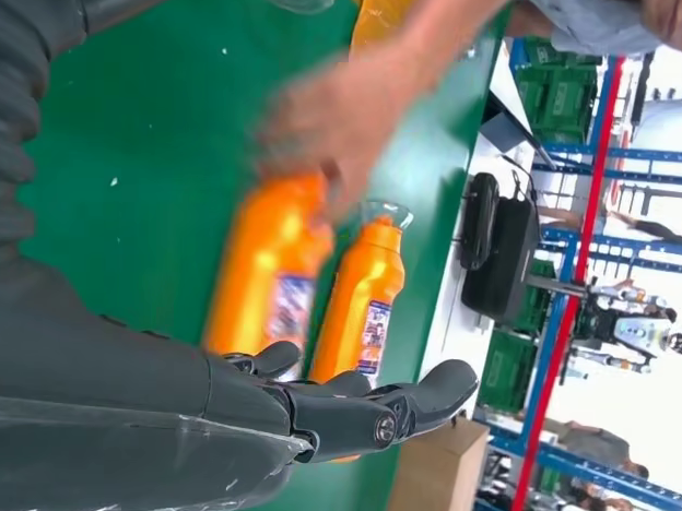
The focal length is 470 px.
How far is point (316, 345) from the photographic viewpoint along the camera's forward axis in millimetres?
536

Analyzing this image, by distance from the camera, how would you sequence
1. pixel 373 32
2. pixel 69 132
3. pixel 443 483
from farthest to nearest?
pixel 443 483
pixel 373 32
pixel 69 132

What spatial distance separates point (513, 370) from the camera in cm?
232.7

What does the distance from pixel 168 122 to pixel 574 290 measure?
2.247 meters

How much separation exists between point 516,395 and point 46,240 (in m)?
2.404

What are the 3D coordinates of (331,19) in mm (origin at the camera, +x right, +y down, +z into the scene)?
(-8, -227, 452)

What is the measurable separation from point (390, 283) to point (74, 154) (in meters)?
0.340

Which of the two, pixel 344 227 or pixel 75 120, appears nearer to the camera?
pixel 75 120

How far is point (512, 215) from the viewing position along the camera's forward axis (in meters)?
0.967

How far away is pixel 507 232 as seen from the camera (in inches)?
37.99

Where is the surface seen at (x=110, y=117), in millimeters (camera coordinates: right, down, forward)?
(-143, -86, 298)

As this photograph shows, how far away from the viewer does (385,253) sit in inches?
20.94

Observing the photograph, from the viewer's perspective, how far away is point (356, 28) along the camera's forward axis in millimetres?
483

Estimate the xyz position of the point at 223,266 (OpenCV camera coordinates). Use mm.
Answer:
(-99, 10, 401)

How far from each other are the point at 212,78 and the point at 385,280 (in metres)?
0.276

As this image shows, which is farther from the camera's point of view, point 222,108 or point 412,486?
point 412,486

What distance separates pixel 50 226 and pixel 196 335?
0.148 m

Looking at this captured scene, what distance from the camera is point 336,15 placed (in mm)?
457

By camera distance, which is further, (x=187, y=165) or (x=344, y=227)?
(x=344, y=227)

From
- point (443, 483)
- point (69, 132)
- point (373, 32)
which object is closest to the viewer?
point (69, 132)

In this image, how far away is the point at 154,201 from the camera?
1.100 feet

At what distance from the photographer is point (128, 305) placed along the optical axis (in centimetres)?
33.4
